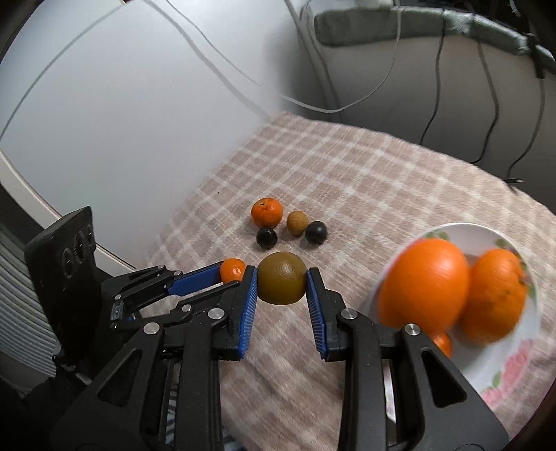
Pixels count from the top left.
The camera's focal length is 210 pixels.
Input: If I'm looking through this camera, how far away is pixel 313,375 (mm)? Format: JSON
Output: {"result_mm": 147}
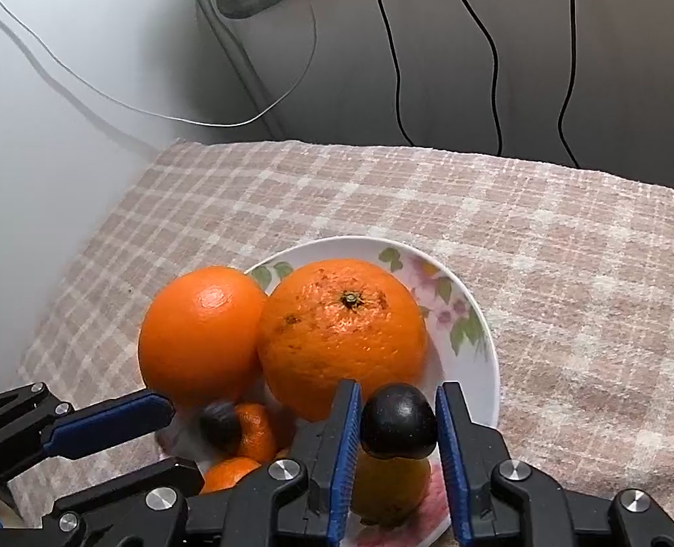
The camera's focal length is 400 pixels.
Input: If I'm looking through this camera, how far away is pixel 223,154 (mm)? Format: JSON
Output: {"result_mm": 426}
